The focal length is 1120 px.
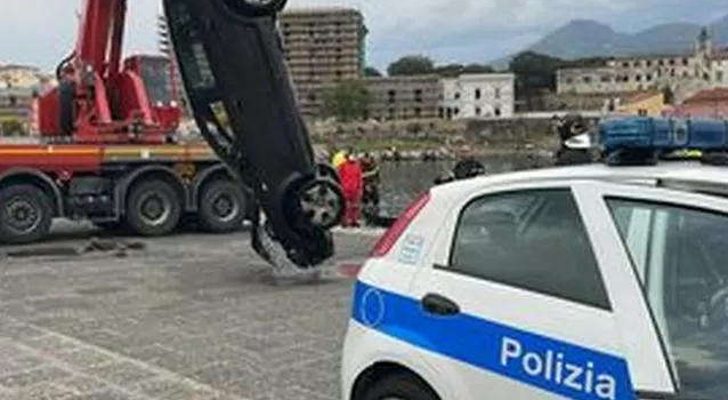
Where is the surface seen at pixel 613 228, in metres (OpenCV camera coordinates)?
(0.84, 0.09, 3.82)

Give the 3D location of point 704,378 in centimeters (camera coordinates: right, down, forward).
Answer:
(100, 52, 331)

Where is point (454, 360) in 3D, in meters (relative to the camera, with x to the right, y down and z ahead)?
(0.34, 0.60, 4.25)

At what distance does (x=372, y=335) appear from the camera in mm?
4726

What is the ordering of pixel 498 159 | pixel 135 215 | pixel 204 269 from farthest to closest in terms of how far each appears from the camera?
pixel 498 159, pixel 135 215, pixel 204 269

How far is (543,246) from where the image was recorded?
4117mm

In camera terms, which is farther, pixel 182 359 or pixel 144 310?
pixel 144 310

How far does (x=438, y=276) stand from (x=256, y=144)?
7585 millimetres

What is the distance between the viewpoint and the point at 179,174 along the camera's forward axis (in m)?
17.7

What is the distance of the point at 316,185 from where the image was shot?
1184 cm

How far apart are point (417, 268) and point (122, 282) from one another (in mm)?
8226

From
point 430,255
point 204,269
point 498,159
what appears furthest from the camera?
point 498,159

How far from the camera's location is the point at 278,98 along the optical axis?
470 inches

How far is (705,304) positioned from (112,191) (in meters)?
14.5

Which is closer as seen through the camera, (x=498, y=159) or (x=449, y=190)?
(x=449, y=190)

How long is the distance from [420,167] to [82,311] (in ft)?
209

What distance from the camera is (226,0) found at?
11.7 m

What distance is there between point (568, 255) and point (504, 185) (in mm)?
570

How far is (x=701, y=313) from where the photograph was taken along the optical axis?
3.48 metres

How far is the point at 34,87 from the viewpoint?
70.0 feet

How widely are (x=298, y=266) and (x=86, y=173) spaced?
6.22 meters

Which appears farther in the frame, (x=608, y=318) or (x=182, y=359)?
(x=182, y=359)

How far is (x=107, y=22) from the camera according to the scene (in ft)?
59.4
